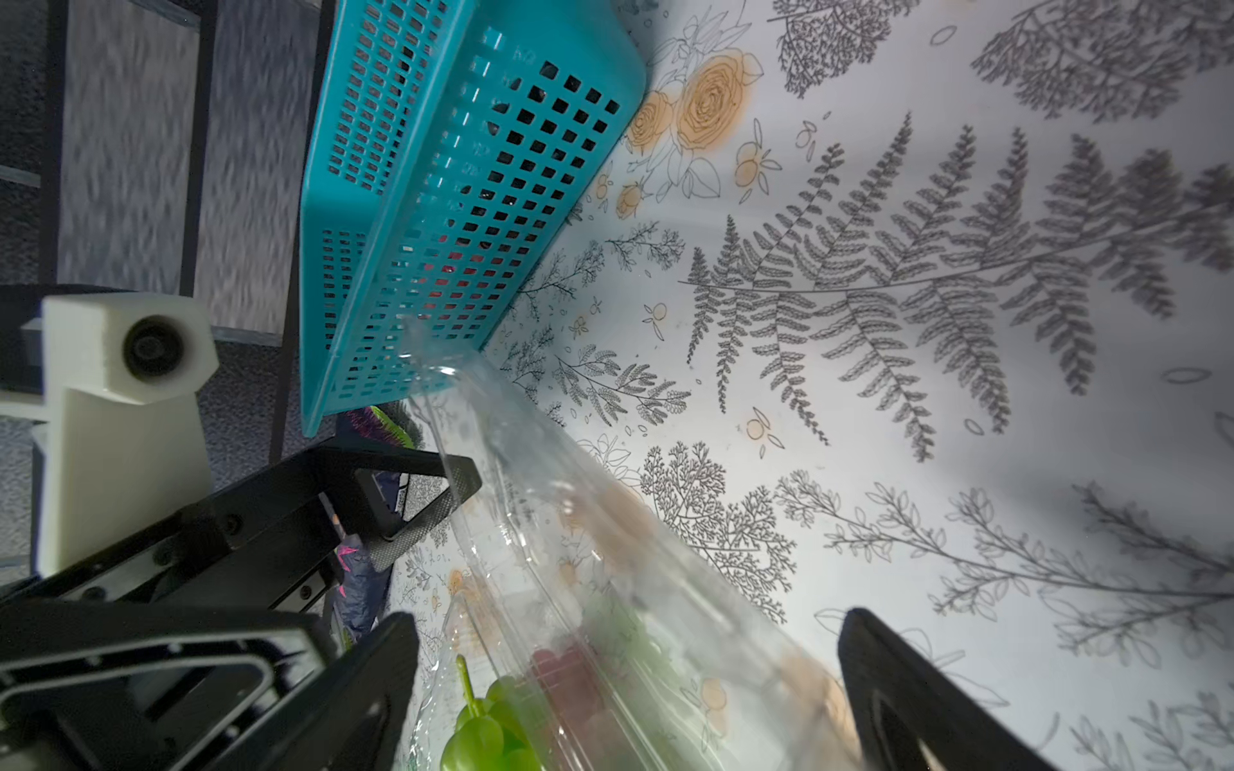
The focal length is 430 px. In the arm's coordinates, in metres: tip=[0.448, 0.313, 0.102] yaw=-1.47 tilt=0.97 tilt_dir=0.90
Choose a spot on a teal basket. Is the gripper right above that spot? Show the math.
Teal basket: pixel (482, 100)
Going straight down, the gripper lands at: (801, 570)
Error right in the image ~ -0.086 m
Error up in the image ~ 0.176 m
Image right, in the arm's axes = (cos(yaw), sin(yaw)) = (cos(-1.47), sin(-1.47)) = (0.101, -0.995)
Image up, in the arm's axes = (-sin(yaw), cos(yaw)) = (0.995, 0.101)
Move = error right * image right + error up * image up = -0.086 * (0.101, -0.995) + 0.176 * (0.995, 0.101) = (0.166, 0.103) m
Goal = tip + move = (0.448, 0.313) + (0.166, 0.103) = (0.614, 0.416) m
Distance to move = sqrt(0.166**2 + 0.103**2) = 0.195 m
Lined up (within 0.02 m)? 0.195 >= 0.02, so no
